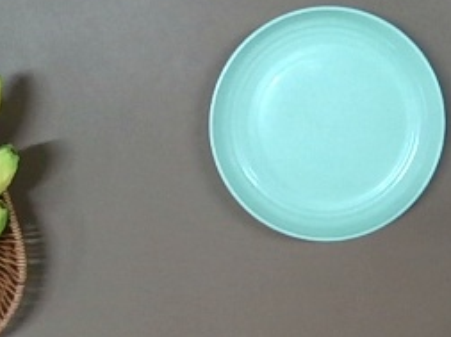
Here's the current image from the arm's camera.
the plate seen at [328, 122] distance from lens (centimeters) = 60.7
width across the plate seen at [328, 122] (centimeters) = 20.1
